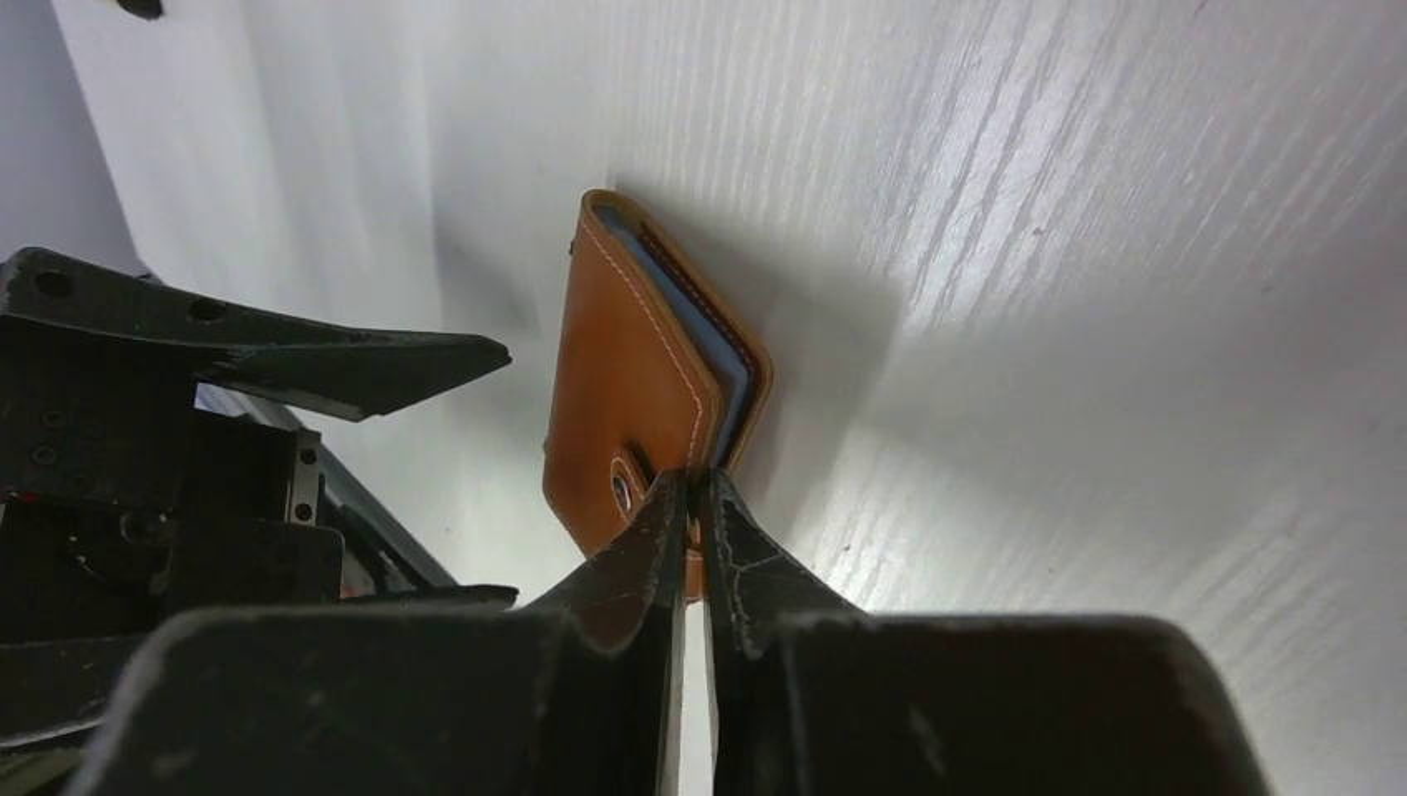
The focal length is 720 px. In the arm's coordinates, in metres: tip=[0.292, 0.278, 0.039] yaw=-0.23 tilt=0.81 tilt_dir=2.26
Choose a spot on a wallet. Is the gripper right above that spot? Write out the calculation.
Wallet: pixel (661, 385)
Where the gripper would land: (783, 425)
Gap right in the picture ≈ -0.014 m
Gap up in the picture ≈ 0.015 m
Picture right, in the arm's axes = (cos(yaw), sin(yaw)) = (cos(-0.23), sin(-0.23)) = (0.974, -0.228)
Picture up, in the arm's axes = (-sin(yaw), cos(yaw)) = (0.228, 0.974)
Move = gap right × picture right + gap up × picture up = -0.014 × (0.974, -0.228) + 0.015 × (0.228, 0.974) = (-0.010, 0.018) m
Goal = tip + move = (0.292, 0.278) + (-0.010, 0.018) = (0.282, 0.296) m
Distance to move = √((-0.010)² + 0.018²) = 0.021 m
Lined up (within 0.02 m)? 0.021 ≥ 0.02, so no
